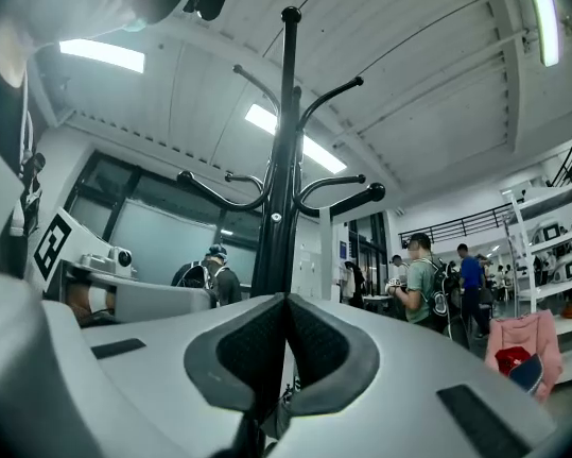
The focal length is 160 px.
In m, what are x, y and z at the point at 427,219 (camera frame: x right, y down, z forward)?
(5.450, -0.268, 4.999)

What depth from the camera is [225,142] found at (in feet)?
6.341

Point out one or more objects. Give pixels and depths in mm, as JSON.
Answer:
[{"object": "pole", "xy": [281, 208], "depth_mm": 196}]

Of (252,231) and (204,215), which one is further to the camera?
(252,231)

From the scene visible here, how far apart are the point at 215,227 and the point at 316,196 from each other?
1994 millimetres

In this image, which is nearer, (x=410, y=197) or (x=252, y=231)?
(x=410, y=197)

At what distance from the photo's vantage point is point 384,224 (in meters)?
6.309

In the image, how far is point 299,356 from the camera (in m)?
0.094

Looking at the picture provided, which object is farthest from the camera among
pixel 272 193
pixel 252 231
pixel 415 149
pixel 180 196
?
pixel 252 231

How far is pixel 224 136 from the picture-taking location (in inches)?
71.65

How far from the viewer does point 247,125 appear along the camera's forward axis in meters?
1.641

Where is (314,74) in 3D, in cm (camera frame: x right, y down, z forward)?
(25.3, -134.0, 103.2)

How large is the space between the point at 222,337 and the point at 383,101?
1936mm

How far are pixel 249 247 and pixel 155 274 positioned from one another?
175.1 centimetres

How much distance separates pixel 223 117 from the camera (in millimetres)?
1536

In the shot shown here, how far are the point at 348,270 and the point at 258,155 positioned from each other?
3203 mm

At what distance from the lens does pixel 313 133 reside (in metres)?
1.661

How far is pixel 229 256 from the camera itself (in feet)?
9.425
